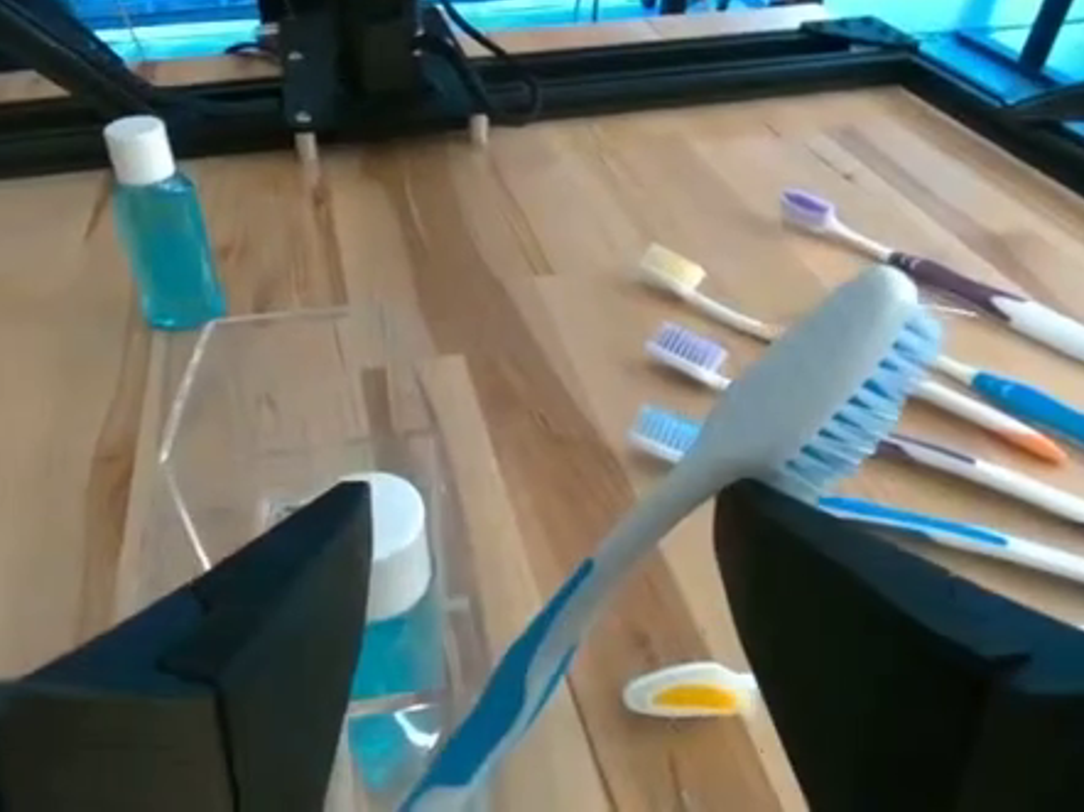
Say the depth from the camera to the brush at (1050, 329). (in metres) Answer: 0.334 m
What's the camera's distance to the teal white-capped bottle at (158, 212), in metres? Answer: 0.319 m
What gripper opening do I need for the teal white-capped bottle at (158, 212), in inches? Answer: 1.3 in
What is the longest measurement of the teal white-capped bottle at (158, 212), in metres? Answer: 0.091 m
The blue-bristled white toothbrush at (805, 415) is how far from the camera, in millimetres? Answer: 101 mm
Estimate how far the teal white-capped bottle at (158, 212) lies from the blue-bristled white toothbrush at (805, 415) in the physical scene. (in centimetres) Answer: 28.7 cm
